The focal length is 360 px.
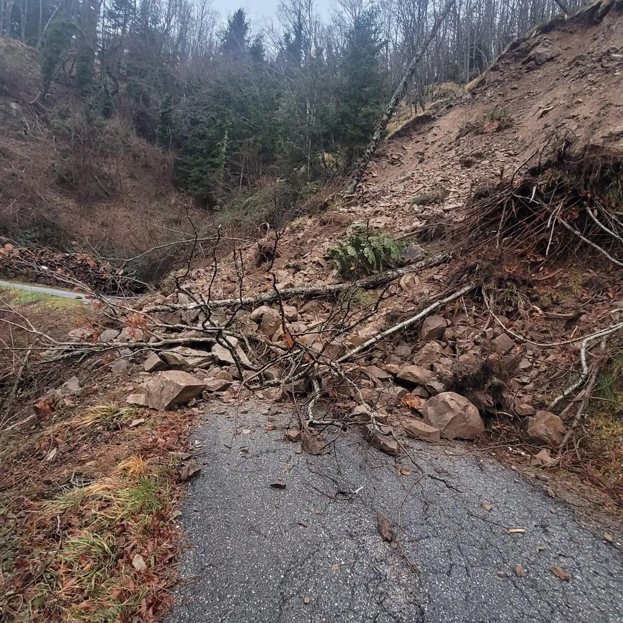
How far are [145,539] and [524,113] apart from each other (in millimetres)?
11932

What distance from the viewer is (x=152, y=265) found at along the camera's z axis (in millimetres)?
11633

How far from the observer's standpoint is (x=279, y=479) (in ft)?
8.01

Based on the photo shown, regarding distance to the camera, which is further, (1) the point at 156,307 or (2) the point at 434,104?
(2) the point at 434,104

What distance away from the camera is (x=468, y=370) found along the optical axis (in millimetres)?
3193

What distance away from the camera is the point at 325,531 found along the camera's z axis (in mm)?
2049

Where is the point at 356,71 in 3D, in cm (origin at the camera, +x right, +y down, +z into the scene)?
(143, -767, 1141)

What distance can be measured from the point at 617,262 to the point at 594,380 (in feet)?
5.27

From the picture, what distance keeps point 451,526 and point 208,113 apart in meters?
20.8

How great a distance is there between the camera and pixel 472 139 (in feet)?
31.7

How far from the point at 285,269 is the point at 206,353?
9.38ft

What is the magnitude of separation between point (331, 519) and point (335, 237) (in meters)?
5.81

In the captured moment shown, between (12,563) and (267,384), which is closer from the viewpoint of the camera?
(12,563)

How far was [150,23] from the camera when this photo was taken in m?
25.1

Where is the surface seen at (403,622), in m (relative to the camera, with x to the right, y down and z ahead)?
(0.41, 1.38, 1.59)

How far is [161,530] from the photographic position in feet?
6.71

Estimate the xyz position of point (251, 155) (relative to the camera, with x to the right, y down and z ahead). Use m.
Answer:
(-2.73, -7.09, 16.22)

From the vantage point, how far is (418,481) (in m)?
2.46

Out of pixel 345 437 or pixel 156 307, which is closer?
pixel 345 437

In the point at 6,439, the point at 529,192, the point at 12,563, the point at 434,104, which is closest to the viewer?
the point at 12,563

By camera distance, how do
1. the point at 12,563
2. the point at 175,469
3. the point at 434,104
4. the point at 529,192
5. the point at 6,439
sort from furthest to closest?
the point at 434,104
the point at 529,192
the point at 6,439
the point at 175,469
the point at 12,563

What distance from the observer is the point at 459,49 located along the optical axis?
17625mm

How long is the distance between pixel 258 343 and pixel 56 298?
5.88 meters
